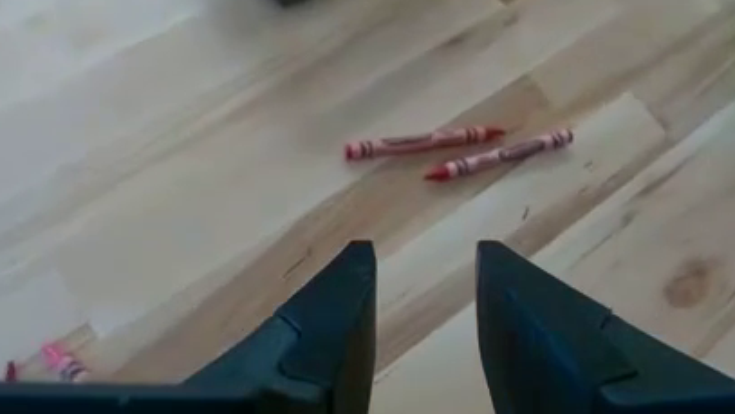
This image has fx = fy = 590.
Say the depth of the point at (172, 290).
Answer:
11.6 in.
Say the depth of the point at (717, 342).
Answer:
12.5 in.
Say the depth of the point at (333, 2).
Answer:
13.7 in.
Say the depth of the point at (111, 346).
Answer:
11.2 in.
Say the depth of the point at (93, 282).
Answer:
11.4 in.
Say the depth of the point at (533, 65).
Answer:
13.9 in.
